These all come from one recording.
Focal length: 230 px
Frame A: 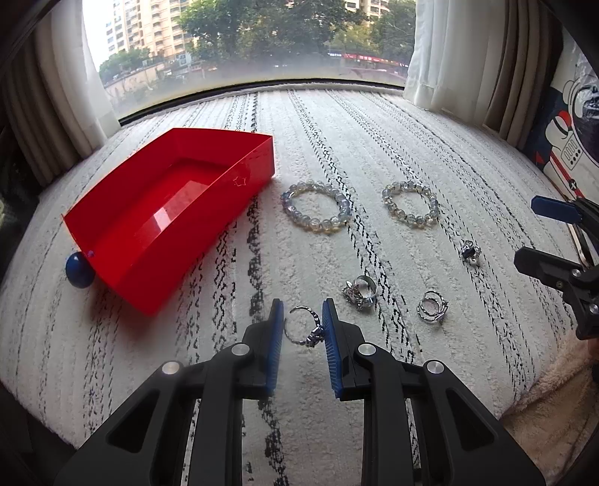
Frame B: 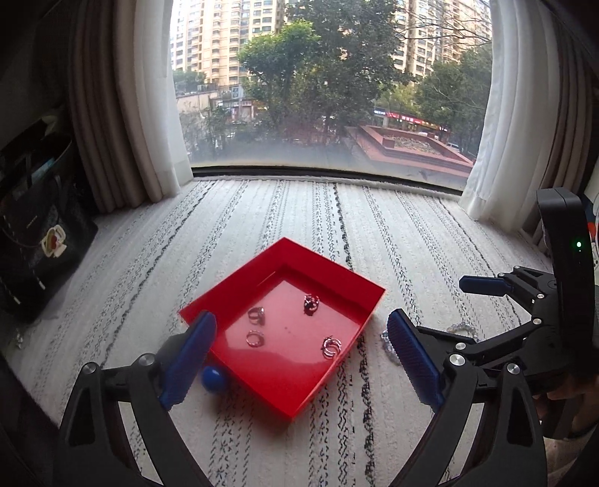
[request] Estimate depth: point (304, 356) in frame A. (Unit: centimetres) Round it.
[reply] 14cm.
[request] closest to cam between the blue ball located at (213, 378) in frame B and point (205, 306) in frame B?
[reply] The blue ball located at (213, 378) in frame B.
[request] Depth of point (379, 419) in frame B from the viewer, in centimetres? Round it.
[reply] 20cm.
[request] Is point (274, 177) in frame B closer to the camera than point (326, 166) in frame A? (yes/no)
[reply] No.
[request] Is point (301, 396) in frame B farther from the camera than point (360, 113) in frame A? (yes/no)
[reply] No.
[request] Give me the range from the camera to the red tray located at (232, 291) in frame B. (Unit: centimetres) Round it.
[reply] 31cm.
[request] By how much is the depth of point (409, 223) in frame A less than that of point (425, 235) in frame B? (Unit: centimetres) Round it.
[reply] 27cm.
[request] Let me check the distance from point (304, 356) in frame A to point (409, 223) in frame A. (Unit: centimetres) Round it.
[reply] 16cm.
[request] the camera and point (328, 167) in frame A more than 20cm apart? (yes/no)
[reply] Yes.
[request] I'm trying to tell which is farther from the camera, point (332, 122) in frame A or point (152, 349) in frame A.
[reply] Point (332, 122) in frame A.
